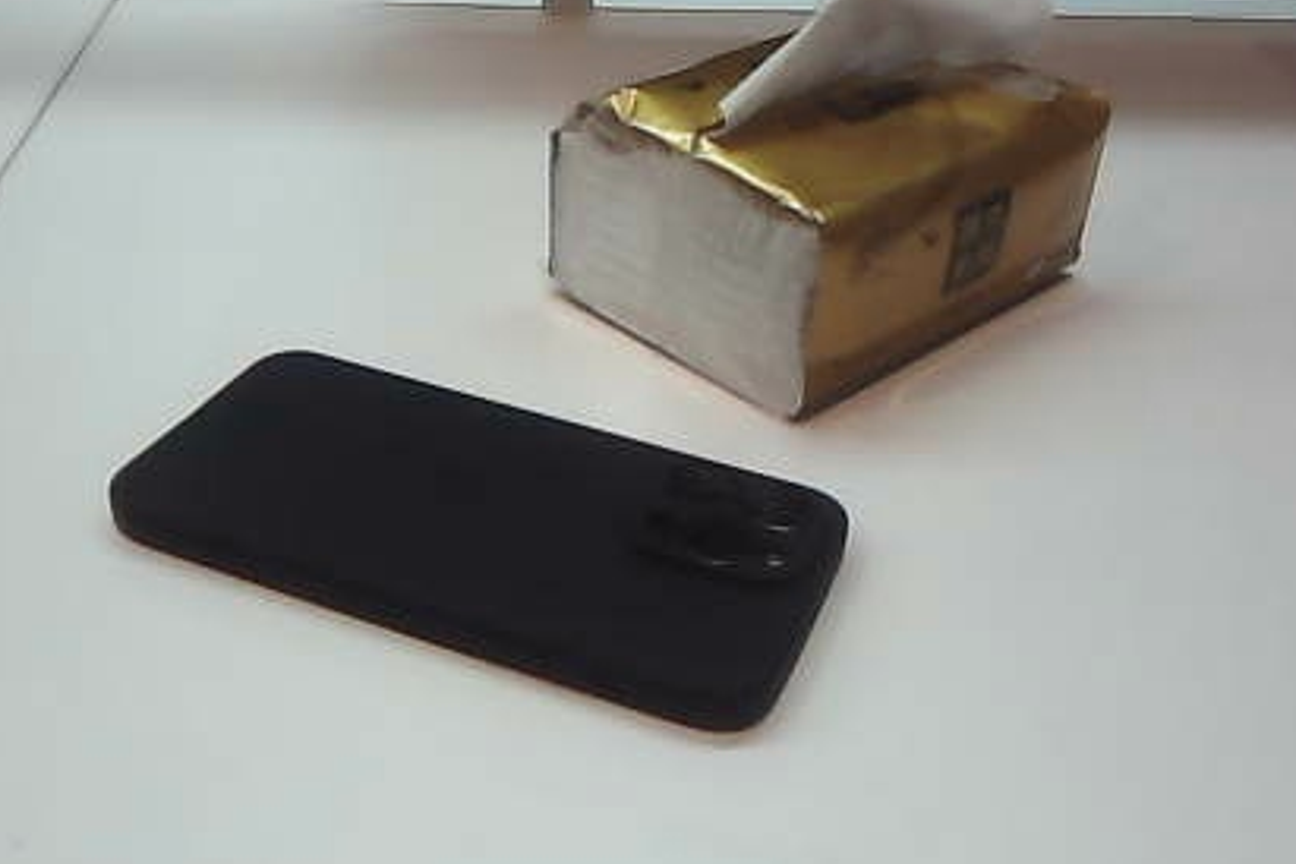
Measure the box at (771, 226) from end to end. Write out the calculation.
Real size ≈ 16.1 cm
Endpoints: (552, 202), (1072, 259)
Apparent size = √((1072 − 552)² + (259 − 202)²) = 523 px
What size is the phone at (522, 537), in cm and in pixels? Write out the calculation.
Real size ≈ 16.1 cm
Endpoints: (170, 432), (810, 624)
Apparent size = √((810 − 170)² + (624 − 432)²) = 668 px
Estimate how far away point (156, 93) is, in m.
0.552
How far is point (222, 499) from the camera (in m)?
0.329
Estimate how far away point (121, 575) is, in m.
0.321
